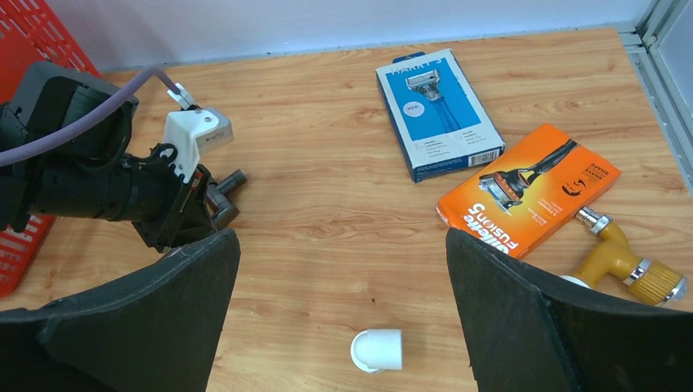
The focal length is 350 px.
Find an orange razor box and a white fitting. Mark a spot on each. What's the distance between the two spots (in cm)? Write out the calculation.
Orange razor box: pixel (523, 196), depth ≈ 38.6 cm
White fitting: pixel (376, 345), depth ≈ 30.3 cm
Gap in the image plane ≈ 21.3 cm
Depth gap = 38.6 - 30.3 = 8.3 cm
Total distance = √(gap in the image plane² + depth gap²) = √(21.3² + 8.3²) = 22.9 cm
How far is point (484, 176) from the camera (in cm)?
40.8
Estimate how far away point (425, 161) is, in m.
0.419
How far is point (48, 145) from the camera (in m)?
0.242
